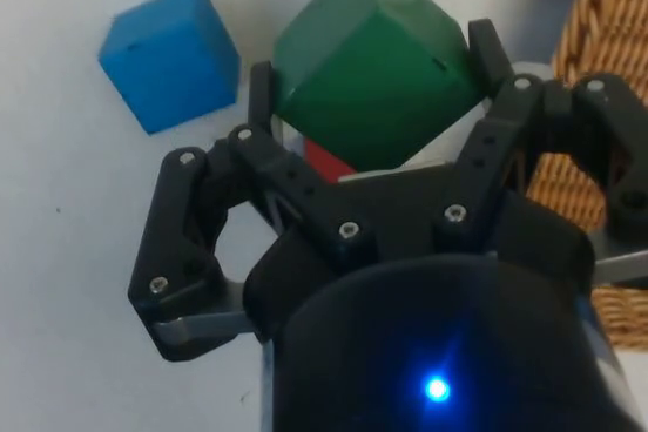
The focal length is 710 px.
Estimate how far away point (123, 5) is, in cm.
36.9
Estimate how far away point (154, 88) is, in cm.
34.1
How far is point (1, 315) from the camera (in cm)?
51.0
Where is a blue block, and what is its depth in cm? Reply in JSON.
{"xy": [169, 56], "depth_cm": 33.1}
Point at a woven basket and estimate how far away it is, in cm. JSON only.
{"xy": [596, 20], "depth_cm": 30.7}
